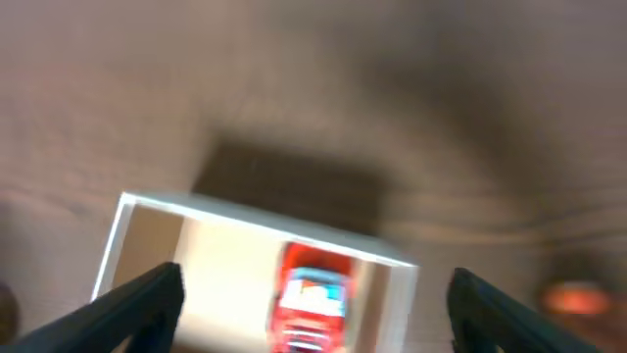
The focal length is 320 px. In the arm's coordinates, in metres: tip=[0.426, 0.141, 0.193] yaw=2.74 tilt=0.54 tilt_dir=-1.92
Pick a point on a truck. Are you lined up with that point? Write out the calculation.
Truck: at (313, 313)
Going straight down, the gripper lands at: (317, 249)
Gap right in the image ~ -0.003 m
Gap up in the image ~ -0.049 m
Image right, in the arm's axes = (cos(yaw), sin(yaw)) = (cos(2.74), sin(2.74)) = (-0.920, 0.391)
Image up, in the arm's axes = (-sin(yaw), cos(yaw)) = (-0.391, -0.920)
Move = gap right * image right + gap up * image up = -0.003 * (-0.920, 0.391) + (-0.049) * (-0.391, -0.920) = (0.022, 0.044) m
Goal = tip + move = (0.426, 0.141) + (0.022, 0.044) = (0.448, 0.185) m
Length of the move = sqrt(0.022**2 + 0.044**2) = 0.049 m
Lined up (within 0.02 m)? 0.049 >= 0.02, so no
